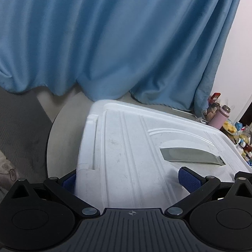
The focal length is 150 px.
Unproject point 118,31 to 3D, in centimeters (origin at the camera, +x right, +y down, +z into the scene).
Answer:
(-4.1, -44.4, 57.7)

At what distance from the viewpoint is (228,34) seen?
1.986ft

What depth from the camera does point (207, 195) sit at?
2.64 inches

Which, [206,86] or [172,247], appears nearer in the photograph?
[172,247]

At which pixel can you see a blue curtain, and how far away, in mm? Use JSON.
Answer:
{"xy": [105, 48], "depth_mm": 626}

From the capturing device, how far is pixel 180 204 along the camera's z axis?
6.3 centimetres

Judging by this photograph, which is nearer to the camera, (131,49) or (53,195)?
(53,195)

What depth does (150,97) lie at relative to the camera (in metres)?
0.80

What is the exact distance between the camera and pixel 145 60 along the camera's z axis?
0.63 m

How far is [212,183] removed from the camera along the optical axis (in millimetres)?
80

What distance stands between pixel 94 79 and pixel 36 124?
1.334 feet

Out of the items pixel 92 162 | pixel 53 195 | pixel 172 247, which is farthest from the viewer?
pixel 92 162

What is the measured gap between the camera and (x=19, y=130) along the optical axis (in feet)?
1.82

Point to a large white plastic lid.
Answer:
[130,147]

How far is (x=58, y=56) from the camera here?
2.004 feet

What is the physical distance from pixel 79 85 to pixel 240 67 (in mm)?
1109

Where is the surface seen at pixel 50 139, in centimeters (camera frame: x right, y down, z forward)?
(-25.0, 4.2, 43.6)

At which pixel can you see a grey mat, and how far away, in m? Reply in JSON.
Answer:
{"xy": [12, 124], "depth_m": 0.514}

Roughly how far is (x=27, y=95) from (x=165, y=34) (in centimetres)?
76.7

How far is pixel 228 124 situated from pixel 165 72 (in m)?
0.58
